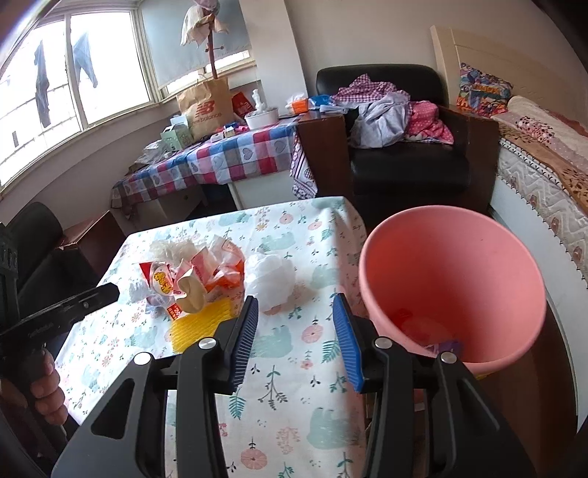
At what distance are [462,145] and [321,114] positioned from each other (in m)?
0.647

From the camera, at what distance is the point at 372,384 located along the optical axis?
6.4 cm

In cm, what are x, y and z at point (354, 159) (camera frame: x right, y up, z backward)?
(23.8, 33.2, -84.3)

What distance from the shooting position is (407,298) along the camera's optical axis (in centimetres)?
31.2

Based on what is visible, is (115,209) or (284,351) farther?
(115,209)

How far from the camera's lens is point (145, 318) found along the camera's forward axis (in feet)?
0.865

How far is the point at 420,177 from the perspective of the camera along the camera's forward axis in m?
0.790

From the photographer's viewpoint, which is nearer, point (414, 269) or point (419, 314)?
point (414, 269)

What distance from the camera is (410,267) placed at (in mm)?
285

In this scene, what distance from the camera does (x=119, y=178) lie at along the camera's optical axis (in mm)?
1185

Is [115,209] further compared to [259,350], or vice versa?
[115,209]

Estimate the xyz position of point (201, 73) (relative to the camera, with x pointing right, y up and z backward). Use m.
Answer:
(-0.741, 1.330, -1.304)

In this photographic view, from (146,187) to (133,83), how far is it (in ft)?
3.673

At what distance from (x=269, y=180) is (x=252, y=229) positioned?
2.281 feet

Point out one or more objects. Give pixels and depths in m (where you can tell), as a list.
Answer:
- checked-cloth table (235, 154): 0.924 m
- bed (544, 158)
- pink bin (452, 287): 0.280 m
- black armchair (404, 169): 0.799 m
- white crumpled bag (270, 279): 0.223 m

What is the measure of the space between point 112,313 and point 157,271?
0.187m

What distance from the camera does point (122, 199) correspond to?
3.788 ft

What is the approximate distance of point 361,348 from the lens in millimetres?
75
